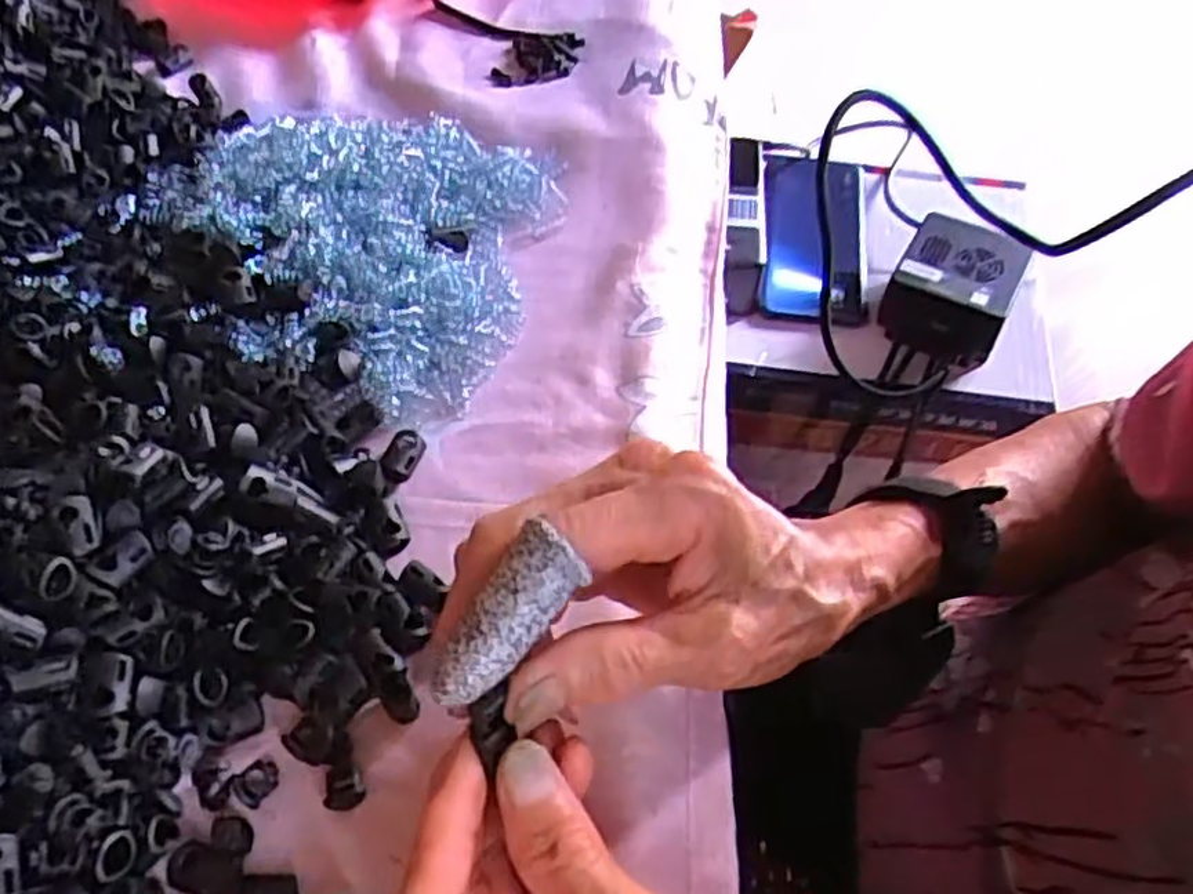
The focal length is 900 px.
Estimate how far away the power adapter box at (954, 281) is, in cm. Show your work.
Edge pixels: (985, 228), (930, 358)
True size ≈ 9.2 cm
Apparent size = √((985 − 930)² + (358 − 228)²) = 141 px
Distance = focal length × true size ÷ apparent size = 900 × 9.2 ÷ 141 = 58.7 cm
